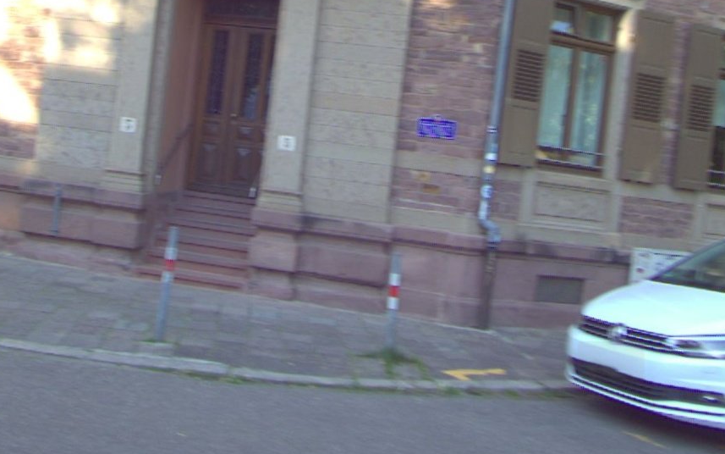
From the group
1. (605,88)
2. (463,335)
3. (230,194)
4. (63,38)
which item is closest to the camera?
(463,335)

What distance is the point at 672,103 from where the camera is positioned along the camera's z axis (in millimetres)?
10833

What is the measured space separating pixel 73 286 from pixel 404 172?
3.92m

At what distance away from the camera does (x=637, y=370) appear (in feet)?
20.8

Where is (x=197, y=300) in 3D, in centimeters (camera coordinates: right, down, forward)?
(-183, 77, 910)

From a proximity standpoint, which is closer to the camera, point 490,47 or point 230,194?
point 490,47

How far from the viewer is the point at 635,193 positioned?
1071 centimetres

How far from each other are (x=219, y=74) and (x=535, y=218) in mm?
4562

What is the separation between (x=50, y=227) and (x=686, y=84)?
808 cm

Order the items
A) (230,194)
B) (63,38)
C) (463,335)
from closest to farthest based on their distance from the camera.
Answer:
1. (463,335)
2. (63,38)
3. (230,194)

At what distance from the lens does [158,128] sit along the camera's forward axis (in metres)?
9.96

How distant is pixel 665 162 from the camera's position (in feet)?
35.7

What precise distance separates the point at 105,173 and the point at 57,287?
1.69m

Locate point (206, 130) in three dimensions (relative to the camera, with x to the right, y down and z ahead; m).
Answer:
(-2.16, -1.29, 11.30)

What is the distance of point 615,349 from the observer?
22.0 ft

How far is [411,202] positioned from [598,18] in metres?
3.69

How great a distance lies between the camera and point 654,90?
10.5 meters

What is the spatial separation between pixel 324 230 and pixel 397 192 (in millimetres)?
945

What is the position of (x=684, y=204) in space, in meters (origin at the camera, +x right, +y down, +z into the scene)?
(4.05, -0.30, 11.10)

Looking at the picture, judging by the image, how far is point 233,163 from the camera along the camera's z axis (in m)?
11.3

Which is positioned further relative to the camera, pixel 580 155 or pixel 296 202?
pixel 580 155

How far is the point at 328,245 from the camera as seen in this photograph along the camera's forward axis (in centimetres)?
971

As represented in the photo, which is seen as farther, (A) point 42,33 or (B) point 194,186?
(B) point 194,186
